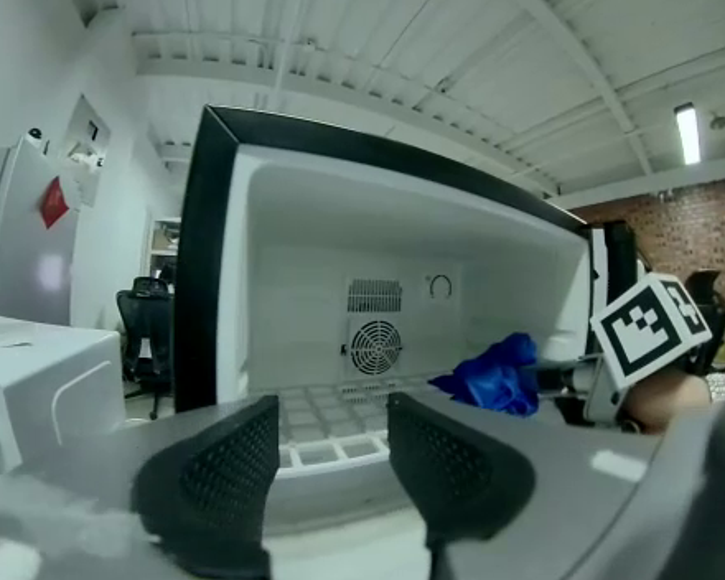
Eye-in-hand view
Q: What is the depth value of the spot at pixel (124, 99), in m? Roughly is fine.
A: That's 1.1 m.
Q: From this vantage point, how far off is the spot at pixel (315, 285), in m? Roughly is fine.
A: Roughly 0.3 m from the viewpoint.
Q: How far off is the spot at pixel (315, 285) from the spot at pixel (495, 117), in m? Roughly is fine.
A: That's roughly 2.9 m.
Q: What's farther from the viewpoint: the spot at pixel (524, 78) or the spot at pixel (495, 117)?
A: It's the spot at pixel (495, 117).
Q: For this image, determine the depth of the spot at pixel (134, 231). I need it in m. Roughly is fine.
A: About 2.0 m from the camera.
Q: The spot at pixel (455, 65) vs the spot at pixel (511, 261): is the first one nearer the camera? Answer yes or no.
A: No
